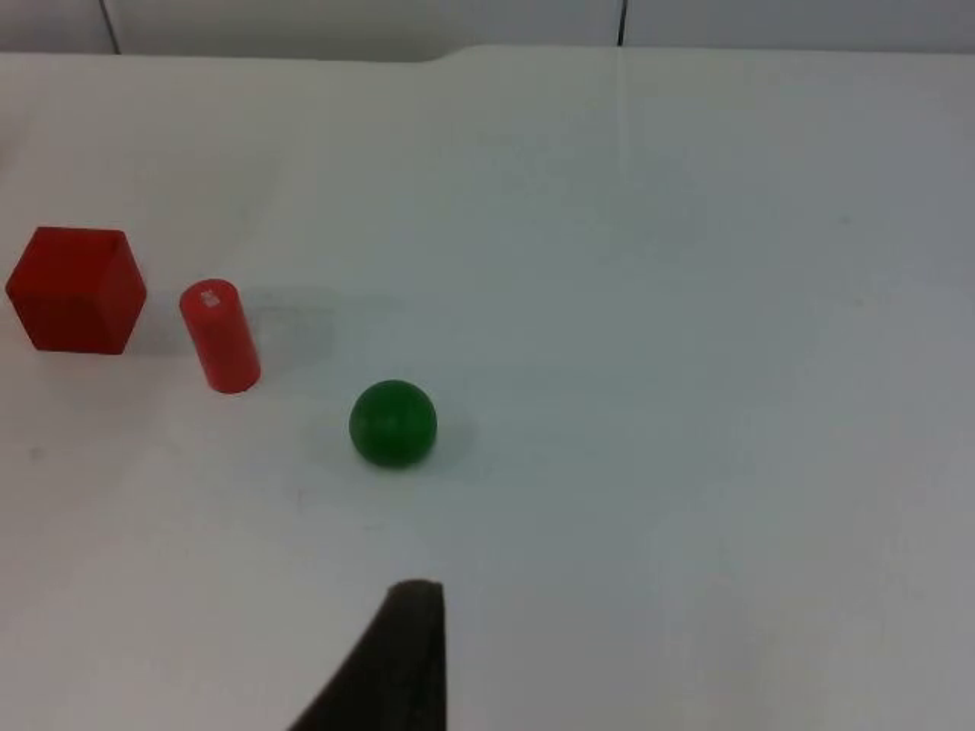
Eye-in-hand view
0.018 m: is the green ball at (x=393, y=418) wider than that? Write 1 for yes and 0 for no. 1
